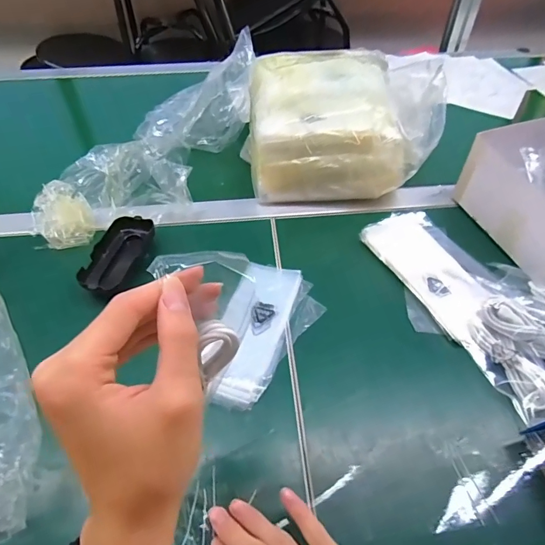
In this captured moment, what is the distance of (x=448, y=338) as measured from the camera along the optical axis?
0.42 metres

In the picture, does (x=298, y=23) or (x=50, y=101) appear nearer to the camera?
(x=50, y=101)

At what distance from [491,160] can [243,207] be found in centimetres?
31.0

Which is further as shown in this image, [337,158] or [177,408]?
[337,158]

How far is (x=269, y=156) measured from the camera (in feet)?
1.63

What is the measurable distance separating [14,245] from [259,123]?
12.81 inches

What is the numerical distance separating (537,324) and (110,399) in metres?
0.38

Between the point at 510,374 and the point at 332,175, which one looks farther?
the point at 332,175

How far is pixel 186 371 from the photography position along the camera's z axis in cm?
19.1

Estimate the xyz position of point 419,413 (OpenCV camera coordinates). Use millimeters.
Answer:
(133, 128, 377)

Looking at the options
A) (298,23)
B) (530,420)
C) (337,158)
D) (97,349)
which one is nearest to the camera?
(97,349)

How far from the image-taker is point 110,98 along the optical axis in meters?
0.91

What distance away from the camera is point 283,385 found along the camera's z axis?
1.275 ft

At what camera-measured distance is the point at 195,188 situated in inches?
23.36

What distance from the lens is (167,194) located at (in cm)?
51.1

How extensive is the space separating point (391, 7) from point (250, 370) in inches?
60.65

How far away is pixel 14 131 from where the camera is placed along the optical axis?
1.03m

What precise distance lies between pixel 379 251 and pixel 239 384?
0.23 m

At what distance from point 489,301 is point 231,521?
304mm

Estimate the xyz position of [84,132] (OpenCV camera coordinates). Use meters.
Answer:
(-0.451, -0.336, 0.995)

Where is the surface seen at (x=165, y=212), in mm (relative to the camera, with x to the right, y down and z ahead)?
(-136, -76, 526)

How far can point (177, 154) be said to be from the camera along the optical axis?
0.55 meters

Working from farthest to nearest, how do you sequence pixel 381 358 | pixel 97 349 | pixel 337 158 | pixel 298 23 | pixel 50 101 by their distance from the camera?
pixel 298 23 > pixel 50 101 > pixel 337 158 > pixel 381 358 > pixel 97 349
